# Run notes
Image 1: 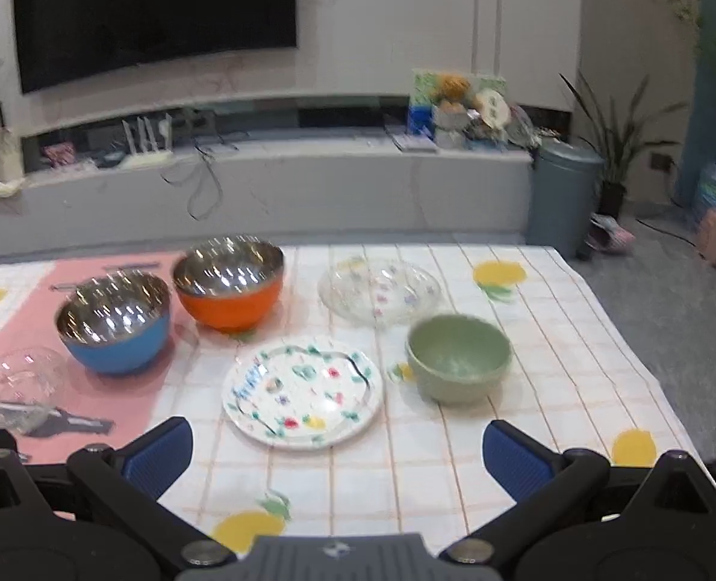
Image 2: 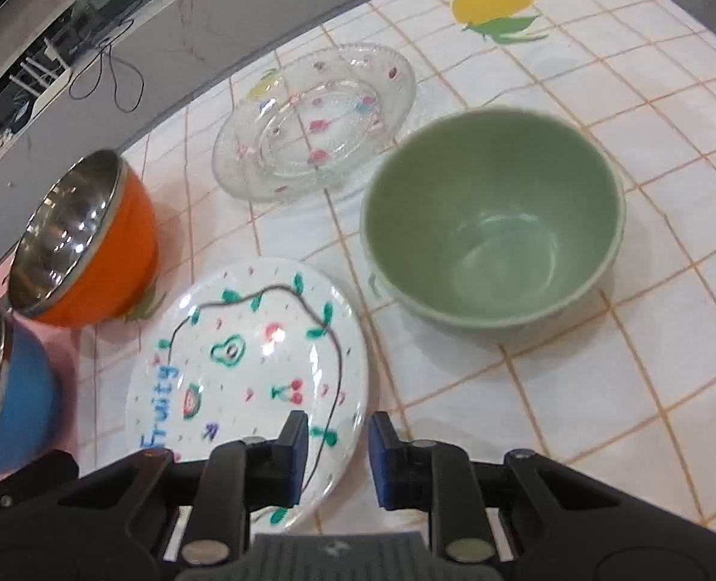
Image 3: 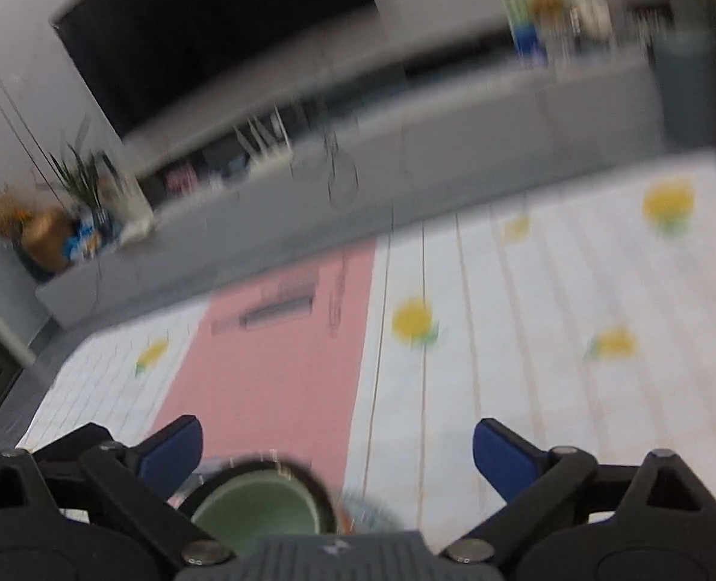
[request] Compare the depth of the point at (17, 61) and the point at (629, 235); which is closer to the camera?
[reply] It looks like the point at (629, 235) is nearer.
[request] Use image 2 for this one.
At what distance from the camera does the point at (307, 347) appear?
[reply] I'd estimate 0.22 meters.
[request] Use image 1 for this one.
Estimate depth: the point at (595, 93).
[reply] It's 1.70 meters away.
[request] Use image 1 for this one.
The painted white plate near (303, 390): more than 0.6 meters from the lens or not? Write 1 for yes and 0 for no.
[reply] 0
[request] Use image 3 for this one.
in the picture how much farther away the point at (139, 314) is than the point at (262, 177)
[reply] The point at (139, 314) is farther by 0.29 meters.
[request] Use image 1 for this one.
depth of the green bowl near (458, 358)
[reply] It's roughly 0.44 meters from the lens.
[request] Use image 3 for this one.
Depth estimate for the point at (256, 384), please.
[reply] It's about 0.52 meters away.
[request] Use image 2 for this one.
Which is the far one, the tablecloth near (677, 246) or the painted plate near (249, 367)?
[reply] The painted plate.
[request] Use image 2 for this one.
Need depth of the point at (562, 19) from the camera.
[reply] Roughly 0.26 meters.
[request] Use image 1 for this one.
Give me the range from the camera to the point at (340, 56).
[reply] Roughly 1.62 meters.
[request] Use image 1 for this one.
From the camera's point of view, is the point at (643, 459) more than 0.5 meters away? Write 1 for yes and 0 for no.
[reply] 0
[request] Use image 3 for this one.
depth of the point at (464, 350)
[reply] The depth is 0.44 meters.
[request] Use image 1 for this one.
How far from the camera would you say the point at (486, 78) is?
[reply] I'd estimate 1.67 meters.
